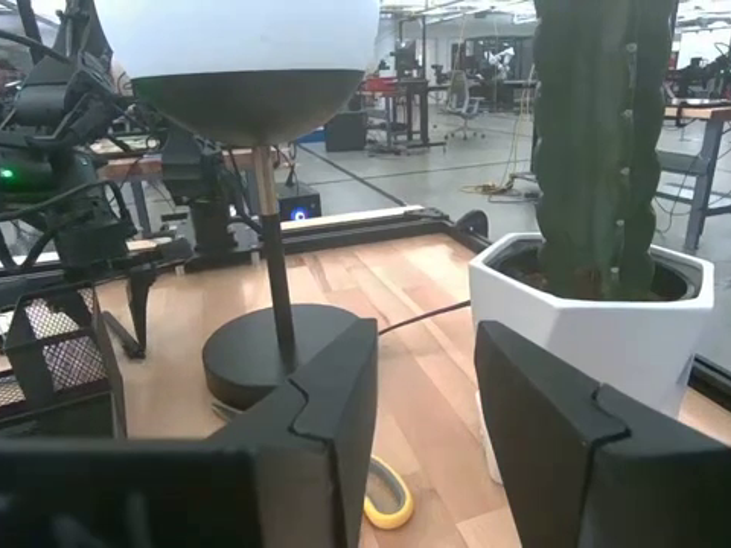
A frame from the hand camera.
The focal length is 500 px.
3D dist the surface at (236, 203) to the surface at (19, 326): 38.2 centimetres
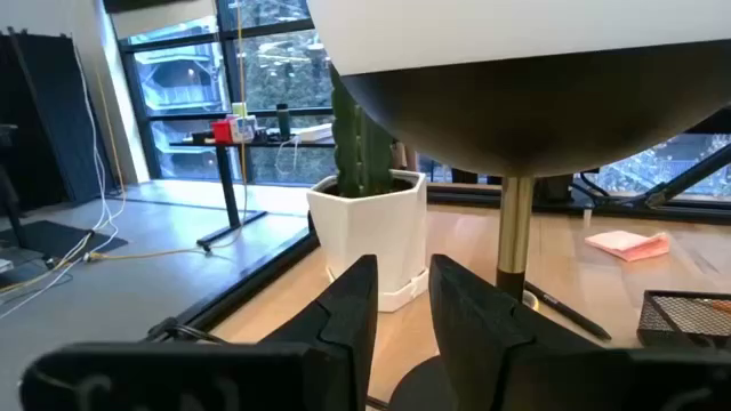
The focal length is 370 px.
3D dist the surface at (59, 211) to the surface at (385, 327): 446.2 centimetres
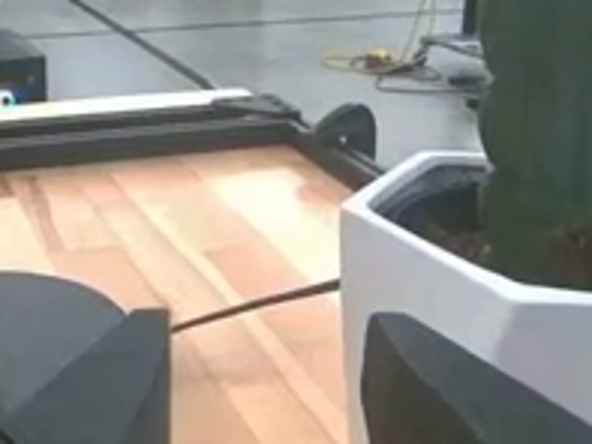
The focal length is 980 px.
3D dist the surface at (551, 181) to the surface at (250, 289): 30.6 centimetres
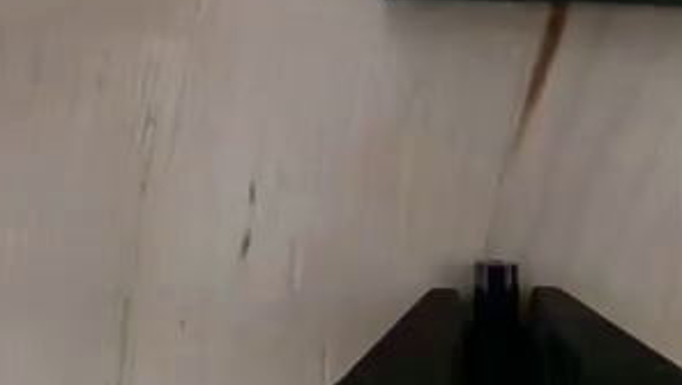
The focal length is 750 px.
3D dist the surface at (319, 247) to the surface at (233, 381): 2.3 centimetres
